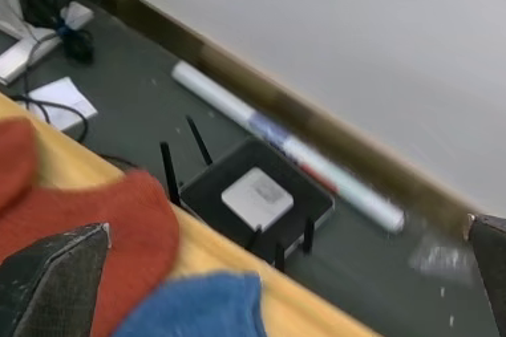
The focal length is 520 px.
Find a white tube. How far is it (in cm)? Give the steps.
Pixel: (311, 159)
Edges: (177, 65), (403, 226)
Apparent size = √((403 − 177)² + (226 − 65)²) = 277 px
Actual size ≈ 61.3 cm
Distance from the camera = focal length × actual size / apparent size = 520 × 61.3 / 277 = 115.1 cm
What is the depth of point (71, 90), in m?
1.150
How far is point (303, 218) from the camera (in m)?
1.020
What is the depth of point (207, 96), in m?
1.167
